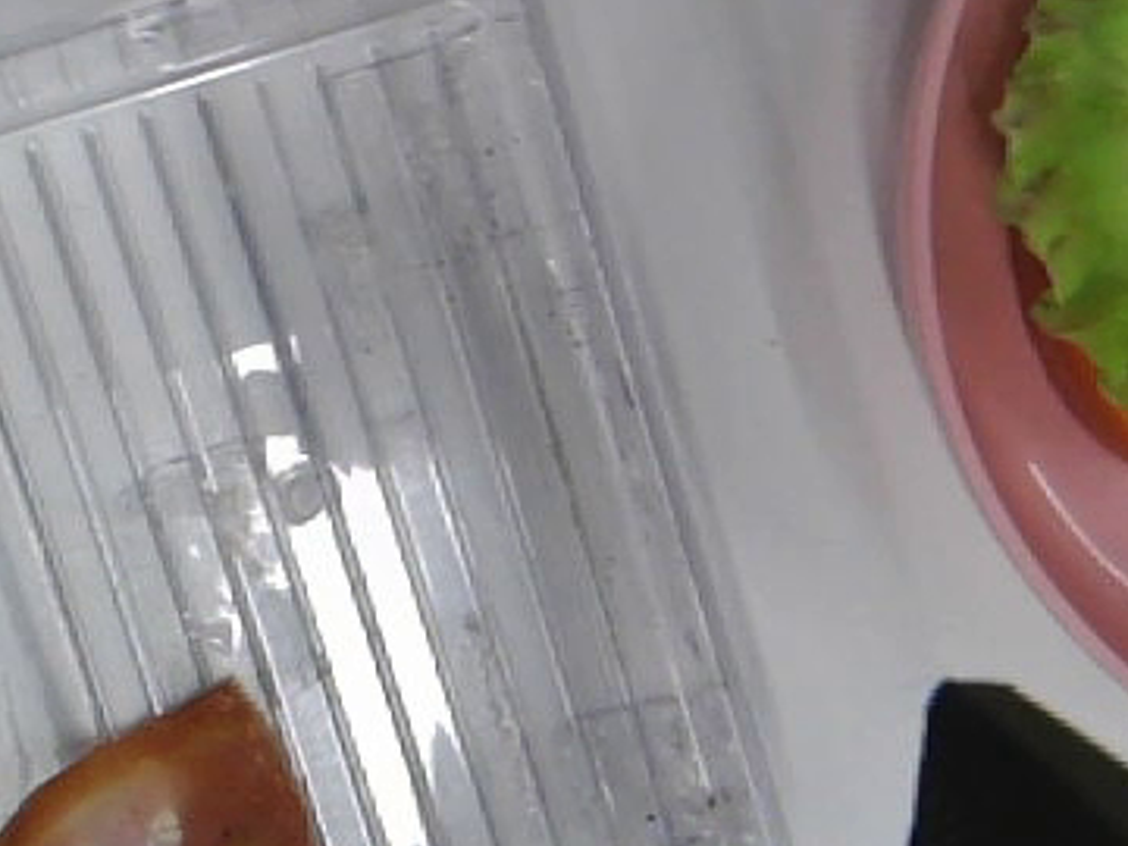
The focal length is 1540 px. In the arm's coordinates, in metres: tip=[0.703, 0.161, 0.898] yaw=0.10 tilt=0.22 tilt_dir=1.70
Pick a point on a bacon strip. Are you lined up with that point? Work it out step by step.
Bacon strip: at (170, 835)
Spot straight below the gripper: (428, 433)
Offset right in the picture ≈ -0.047 m
Offset up in the picture ≈ -0.077 m
Picture right, in the arm's axes = (cos(yaw), sin(yaw)) = (cos(0.10), sin(0.10)) = (0.995, 0.100)
Picture up, in the arm's axes = (-sin(yaw), cos(yaw)) = (-0.100, 0.995)
Move = offset right × picture right + offset up × picture up = -0.047 × (0.995, 0.100) + (-0.077) × (-0.100, 0.995) = (-0.039, -0.081) m
Goal = tip + move = (0.703, 0.161) + (-0.039, -0.081) = (0.664, 0.080) m
Length of the move = √((-0.039)² + (-0.081)²) = 0.090 m
Lined up (within 0.02 m)? 0.090 ≥ 0.02, so no
